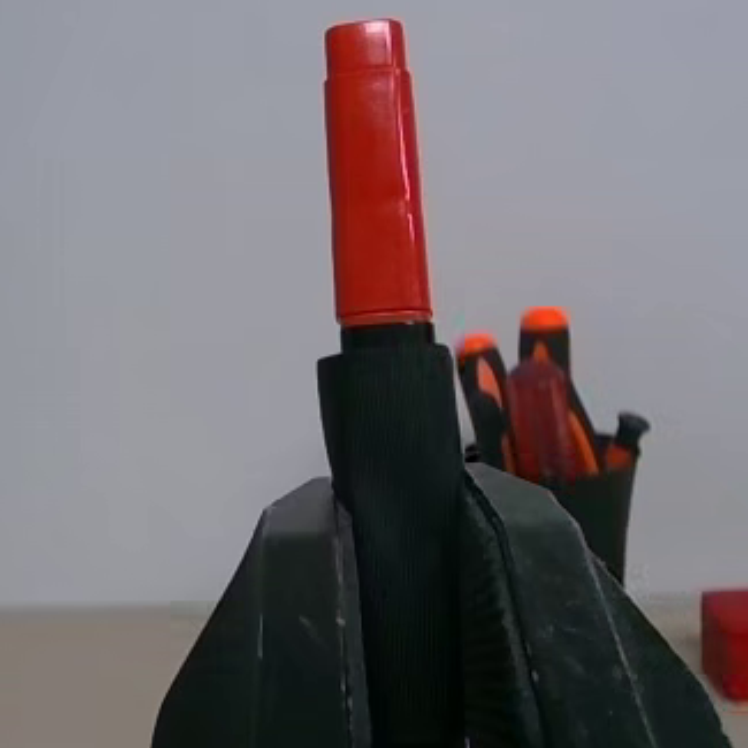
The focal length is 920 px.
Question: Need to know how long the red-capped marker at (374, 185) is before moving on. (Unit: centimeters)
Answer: About 3 centimeters.

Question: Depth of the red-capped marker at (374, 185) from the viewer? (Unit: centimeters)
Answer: About 10 centimeters.

